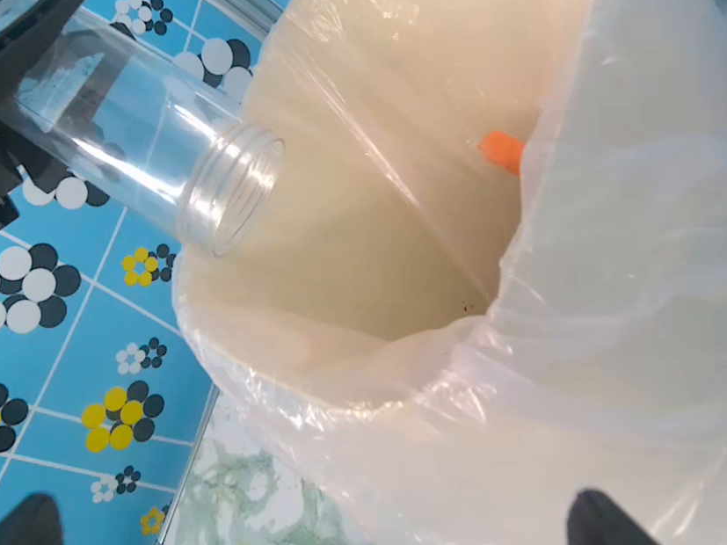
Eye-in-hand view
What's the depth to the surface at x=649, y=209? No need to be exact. 6 in.
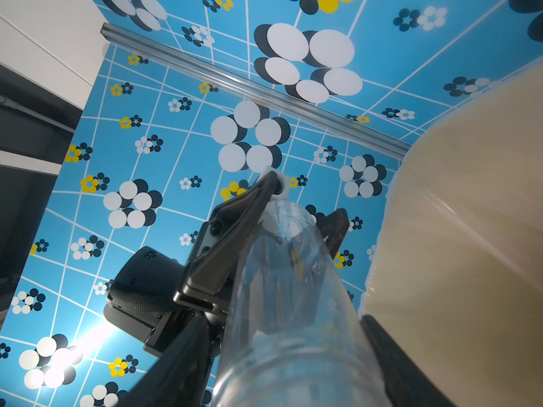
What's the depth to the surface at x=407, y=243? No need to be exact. 9 in.
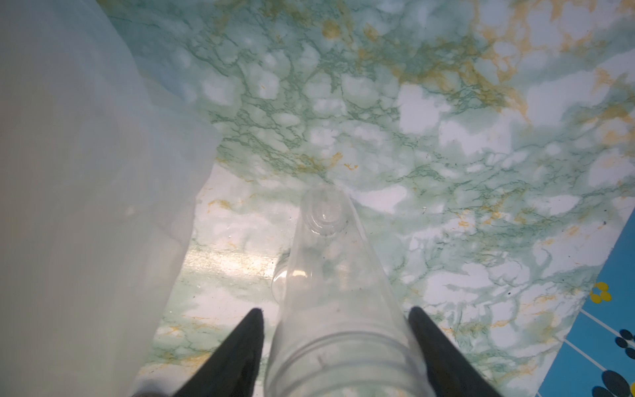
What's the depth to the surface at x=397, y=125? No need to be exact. 9 in.
